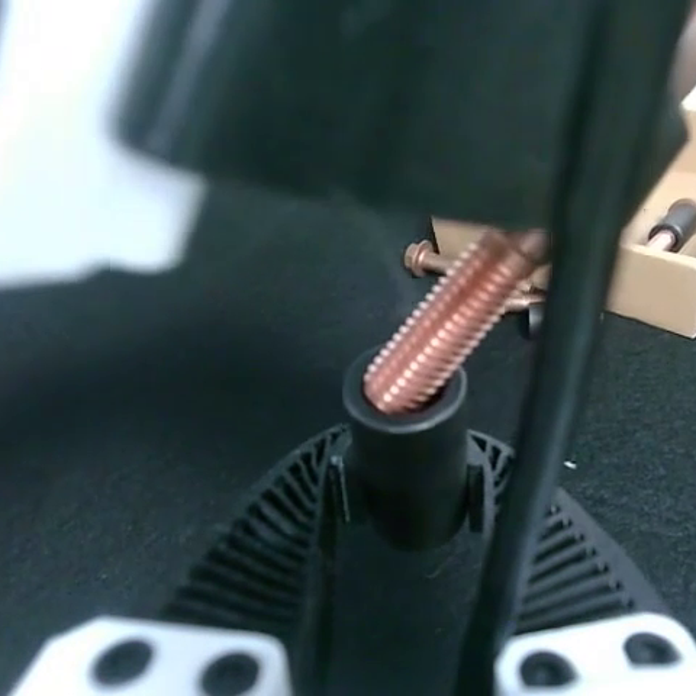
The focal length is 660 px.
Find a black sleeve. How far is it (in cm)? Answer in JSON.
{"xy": [403, 486], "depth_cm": 10.5}
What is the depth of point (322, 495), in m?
0.105
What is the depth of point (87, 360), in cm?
33.9
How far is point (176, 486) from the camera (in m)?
0.267
